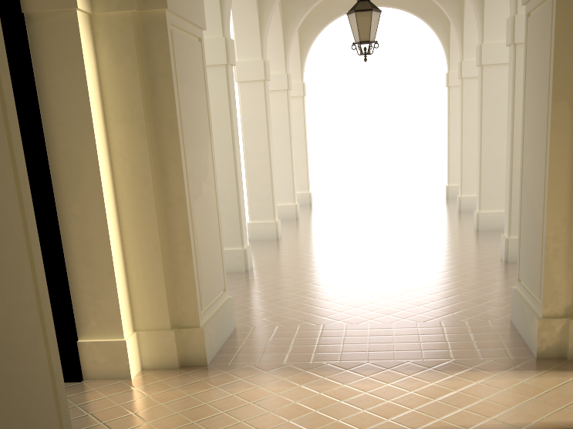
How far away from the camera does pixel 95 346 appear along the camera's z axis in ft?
22.9

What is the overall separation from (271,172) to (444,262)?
17.8 feet

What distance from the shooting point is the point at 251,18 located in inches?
617

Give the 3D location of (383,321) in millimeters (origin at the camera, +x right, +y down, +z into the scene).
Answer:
(1247, 1361, 8545)

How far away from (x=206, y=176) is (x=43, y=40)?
2162 mm

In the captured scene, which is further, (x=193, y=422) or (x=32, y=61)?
(x=32, y=61)

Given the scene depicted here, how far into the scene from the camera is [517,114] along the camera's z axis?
11.6 meters

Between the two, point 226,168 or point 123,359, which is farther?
point 226,168

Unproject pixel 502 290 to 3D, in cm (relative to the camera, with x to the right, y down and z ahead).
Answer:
(317, 110, 977)

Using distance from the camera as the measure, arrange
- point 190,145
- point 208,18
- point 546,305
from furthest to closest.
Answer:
point 208,18
point 190,145
point 546,305

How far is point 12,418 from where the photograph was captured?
3.57m

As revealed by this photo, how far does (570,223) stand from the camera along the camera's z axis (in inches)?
261

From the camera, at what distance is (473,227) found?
16.2 m

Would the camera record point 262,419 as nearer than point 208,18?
Yes

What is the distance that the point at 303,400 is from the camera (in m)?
6.07

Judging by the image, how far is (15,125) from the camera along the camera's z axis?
3.96m

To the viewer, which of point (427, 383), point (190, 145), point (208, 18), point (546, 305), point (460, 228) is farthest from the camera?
point (460, 228)

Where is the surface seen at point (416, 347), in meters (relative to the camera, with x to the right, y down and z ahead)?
(1.45, 1.48, 7.39)

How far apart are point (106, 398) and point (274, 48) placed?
572 inches

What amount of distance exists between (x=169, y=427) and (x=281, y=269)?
699cm

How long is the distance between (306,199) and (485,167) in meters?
9.18

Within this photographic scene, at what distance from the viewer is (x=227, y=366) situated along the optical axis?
7195 mm

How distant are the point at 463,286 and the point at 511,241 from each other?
212cm
